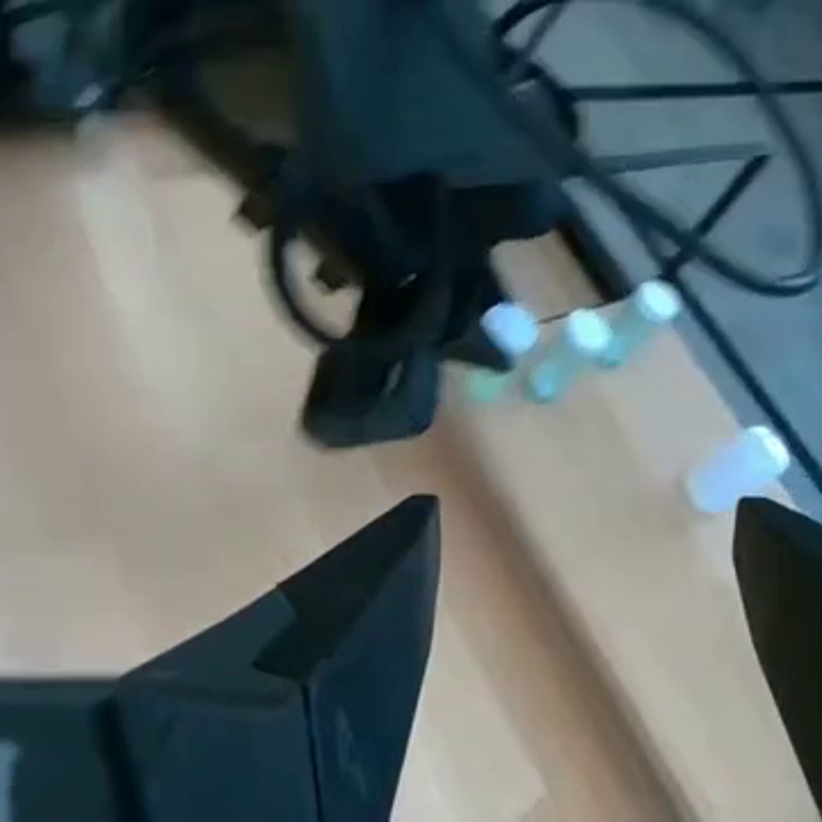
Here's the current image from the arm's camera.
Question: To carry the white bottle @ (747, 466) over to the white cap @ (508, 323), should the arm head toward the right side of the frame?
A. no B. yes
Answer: A

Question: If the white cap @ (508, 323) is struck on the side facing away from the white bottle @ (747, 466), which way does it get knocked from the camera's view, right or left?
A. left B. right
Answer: B

